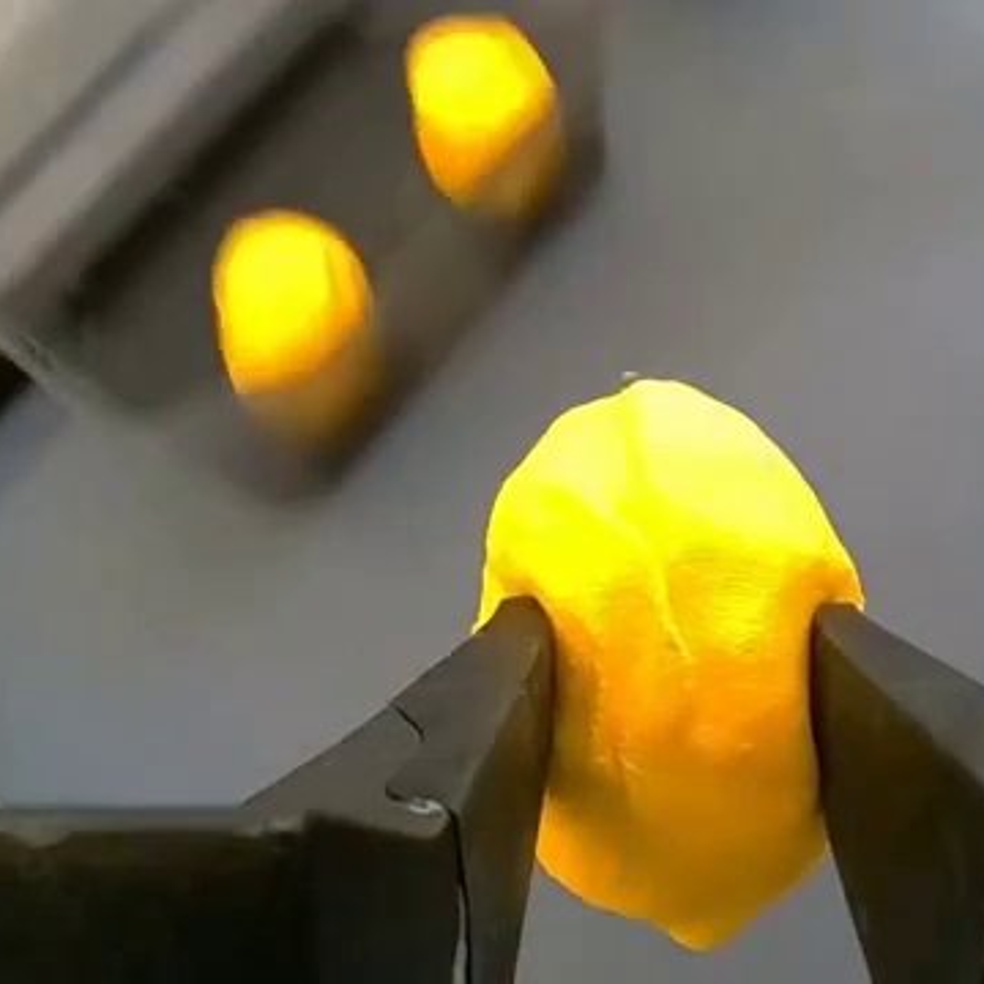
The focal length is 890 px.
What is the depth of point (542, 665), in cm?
9.3
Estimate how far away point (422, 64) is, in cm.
27.5
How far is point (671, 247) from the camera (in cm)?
29.7
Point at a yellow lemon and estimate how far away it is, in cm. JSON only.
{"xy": [665, 537], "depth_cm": 10.0}
